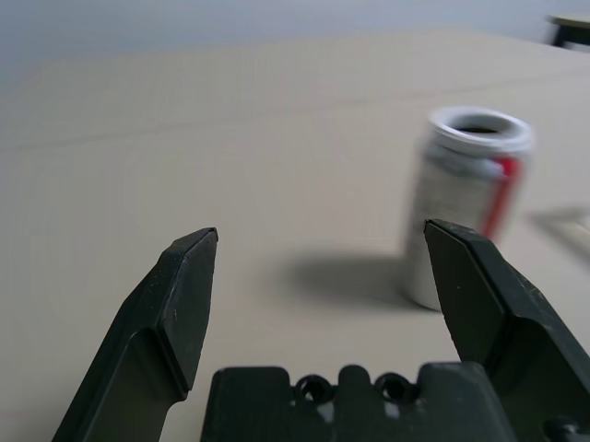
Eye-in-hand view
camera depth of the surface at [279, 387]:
0.063 m
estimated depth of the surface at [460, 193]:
0.181 m
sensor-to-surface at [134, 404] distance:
0.074 m
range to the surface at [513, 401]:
0.078 m
